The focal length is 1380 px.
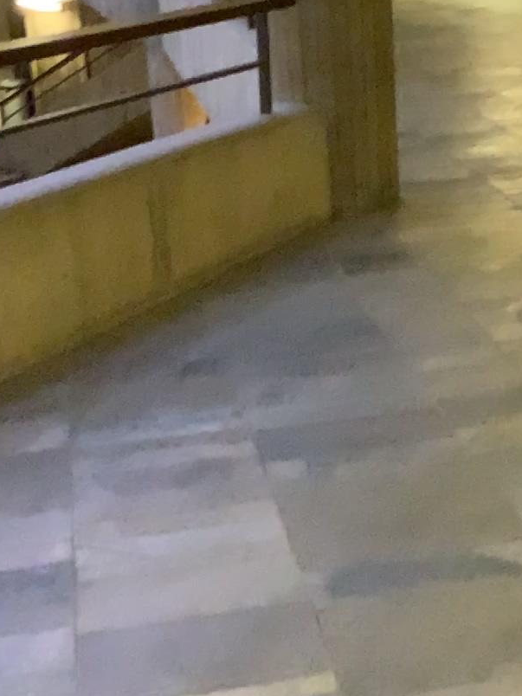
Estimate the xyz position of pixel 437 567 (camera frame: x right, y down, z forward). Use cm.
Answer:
(36, 45, 286)

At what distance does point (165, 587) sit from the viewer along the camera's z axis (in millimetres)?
2870

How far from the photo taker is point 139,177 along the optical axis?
4.53 meters

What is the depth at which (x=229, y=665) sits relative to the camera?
2584 mm

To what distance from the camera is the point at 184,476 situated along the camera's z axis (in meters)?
3.37

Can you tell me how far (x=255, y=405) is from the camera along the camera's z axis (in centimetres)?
374

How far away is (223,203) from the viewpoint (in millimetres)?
4948

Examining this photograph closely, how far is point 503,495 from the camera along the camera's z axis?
10.3 ft

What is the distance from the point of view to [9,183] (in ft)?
13.5

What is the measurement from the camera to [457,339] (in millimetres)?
4093

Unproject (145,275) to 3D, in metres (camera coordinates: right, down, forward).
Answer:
(-0.38, -0.24, 4.61)
